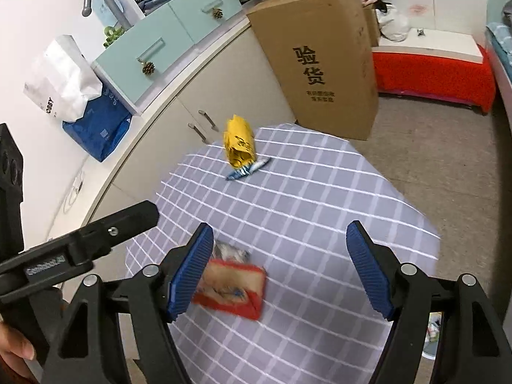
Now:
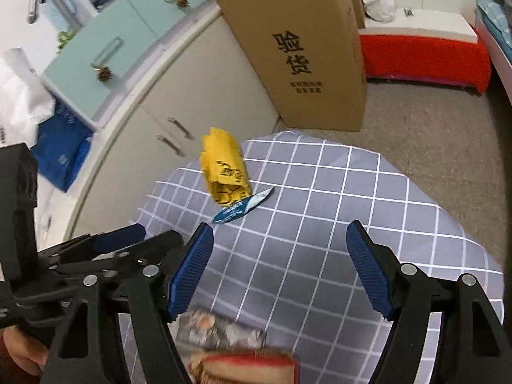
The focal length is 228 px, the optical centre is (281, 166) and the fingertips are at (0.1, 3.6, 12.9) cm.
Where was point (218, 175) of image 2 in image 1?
[234, 144]
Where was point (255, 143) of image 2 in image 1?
[264, 130]
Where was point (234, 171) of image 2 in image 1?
[245, 143]
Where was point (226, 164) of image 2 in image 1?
[240, 139]
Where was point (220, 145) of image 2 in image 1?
[239, 127]
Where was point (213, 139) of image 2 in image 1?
[234, 122]
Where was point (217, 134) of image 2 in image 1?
[238, 119]
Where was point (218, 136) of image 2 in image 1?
[238, 121]
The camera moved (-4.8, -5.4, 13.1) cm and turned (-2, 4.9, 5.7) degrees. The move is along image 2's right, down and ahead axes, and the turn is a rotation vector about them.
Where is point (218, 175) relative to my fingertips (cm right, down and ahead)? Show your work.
Match in image 1: (234, 144)
Lens distortion: small
Without the rotation = (234, 144) rotated by (2, -4.9, -5.7) degrees = (211, 141)
Shift in y = 141 - 175 = -34 px
Pixels from centre = 141 - 166 = -25 px
Depth = (focal length * move down - pixels from centre * move ahead) / shift = (228 * (-5.4) - (-25) * 13.1) / (-34) = (-1231.2 - (-327.5)) / (-34) = -903.7 / (-34) = 26.6 cm
Right of the camera ~ -7.5 cm
Down from the camera ~ 1.0 cm
Offset = (right, down, depth) - fingertips = (-7.5, 1.0, 26.6) - (0.1, 3.6, 12.9) = (-7.6, -2.6, 13.7) cm
Between the fingers? no
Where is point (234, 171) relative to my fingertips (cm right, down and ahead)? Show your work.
Match in image 1: (245, 143)
Lens distortion: small
Without the rotation = (245, 143) rotated by (2, -4.9, -5.7) degrees = (222, 139)
Shift in y = 139 - 171 = -32 px
Pixels from centre = 139 - 166 = -27 px
Depth = (focal length * move down - pixels from centre * move ahead) / shift = (228 * (-5.4) - (-27) * 13.1) / (-32) = (-1231.2 - (-353.7)) / (-32) = -877.5 / (-32) = 27.4 cm
Right of the camera ~ -5.8 cm
Down from the camera ~ 0.6 cm
Offset = (right, down, depth) - fingertips = (-5.8, 0.6, 27.4) - (0.1, 3.6, 12.9) = (-5.9, -3.0, 14.5) cm
Between the fingers? no
